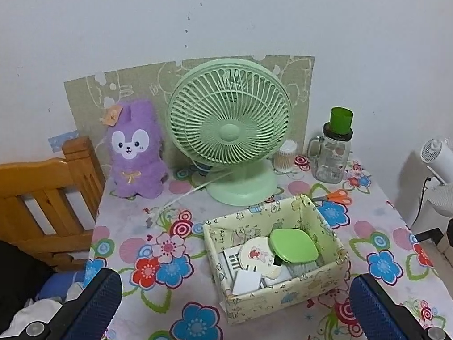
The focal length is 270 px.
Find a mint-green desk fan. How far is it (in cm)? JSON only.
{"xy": [229, 109], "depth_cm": 41.5}
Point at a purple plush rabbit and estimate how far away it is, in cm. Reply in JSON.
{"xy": [132, 141], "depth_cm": 57.2}
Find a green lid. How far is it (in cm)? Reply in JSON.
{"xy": [341, 117], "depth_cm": 55.6}
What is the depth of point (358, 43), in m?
0.576
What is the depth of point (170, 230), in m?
0.567
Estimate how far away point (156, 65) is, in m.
0.545
